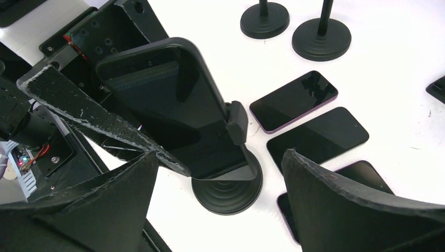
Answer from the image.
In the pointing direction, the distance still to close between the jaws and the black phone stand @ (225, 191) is 0.063 meters.
